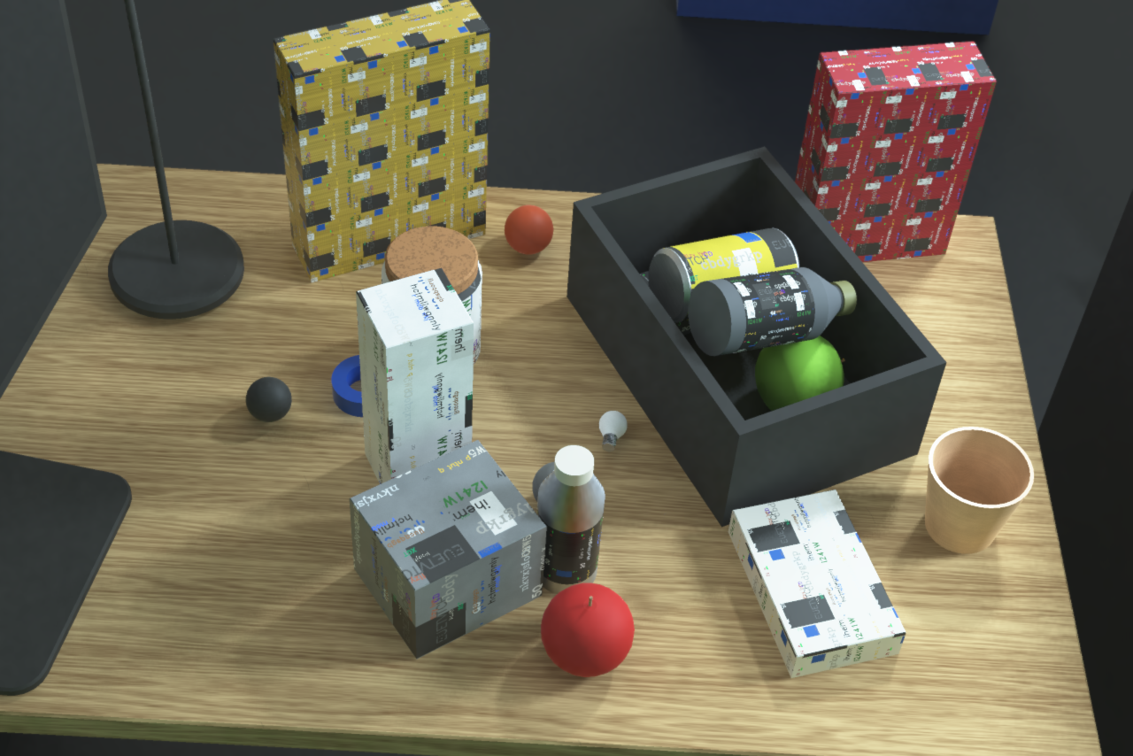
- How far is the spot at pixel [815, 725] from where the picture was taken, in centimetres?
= 133
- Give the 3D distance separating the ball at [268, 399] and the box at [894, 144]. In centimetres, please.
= 61
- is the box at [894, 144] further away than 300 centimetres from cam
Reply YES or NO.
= NO
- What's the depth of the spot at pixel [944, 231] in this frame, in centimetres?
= 167
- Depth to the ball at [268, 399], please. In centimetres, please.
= 148
